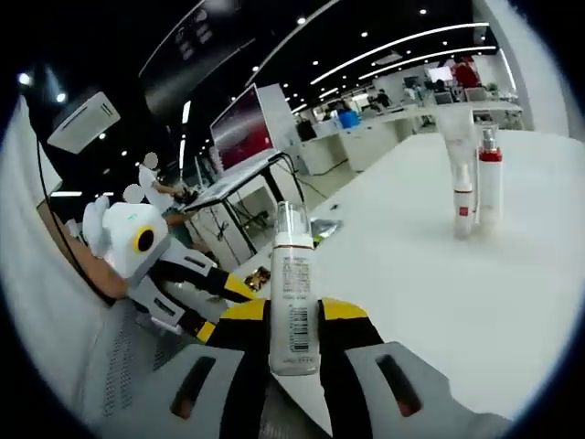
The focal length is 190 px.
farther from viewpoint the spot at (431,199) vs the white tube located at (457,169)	The spot at (431,199)
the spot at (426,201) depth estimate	342 mm
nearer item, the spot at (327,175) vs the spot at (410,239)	The spot at (410,239)
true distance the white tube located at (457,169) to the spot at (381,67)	6421 mm
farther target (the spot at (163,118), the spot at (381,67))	The spot at (381,67)
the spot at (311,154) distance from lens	3603 mm
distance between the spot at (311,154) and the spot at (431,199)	3468 mm
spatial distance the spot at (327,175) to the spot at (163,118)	3272 mm
